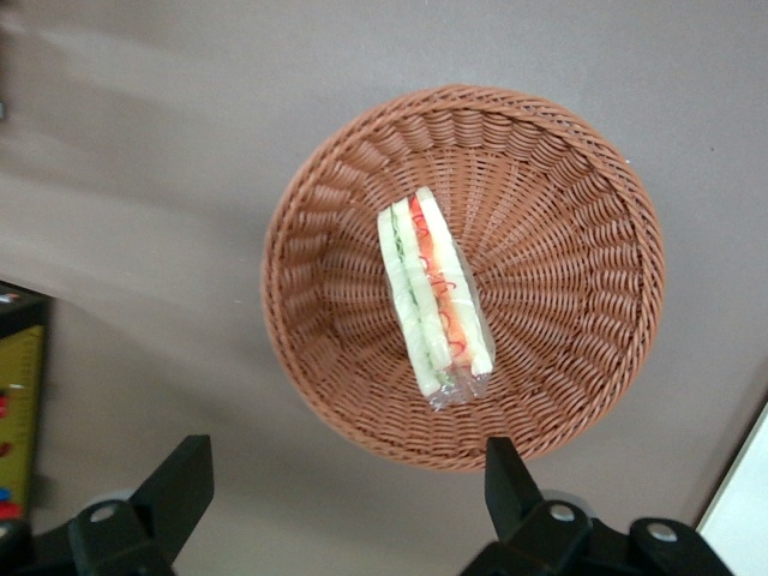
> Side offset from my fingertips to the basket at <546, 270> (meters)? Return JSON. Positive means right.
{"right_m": 0.139}
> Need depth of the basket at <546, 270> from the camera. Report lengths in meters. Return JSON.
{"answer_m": 0.368}
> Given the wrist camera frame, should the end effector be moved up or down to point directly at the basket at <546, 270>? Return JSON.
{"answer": "up"}
